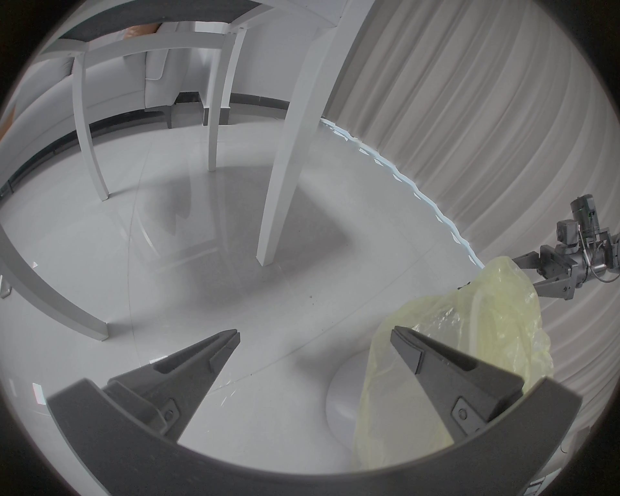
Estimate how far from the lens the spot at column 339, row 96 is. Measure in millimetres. 1305 mm.
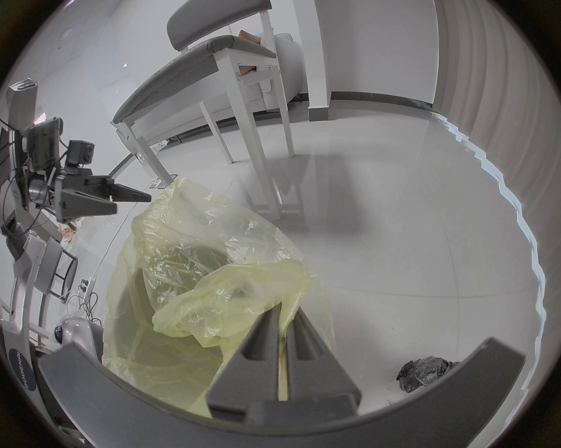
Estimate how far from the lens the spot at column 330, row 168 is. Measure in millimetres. 566 mm.
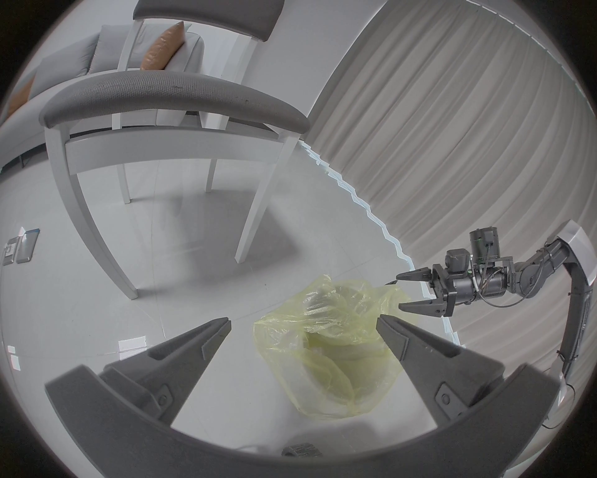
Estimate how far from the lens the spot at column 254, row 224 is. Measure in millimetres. 388 mm.
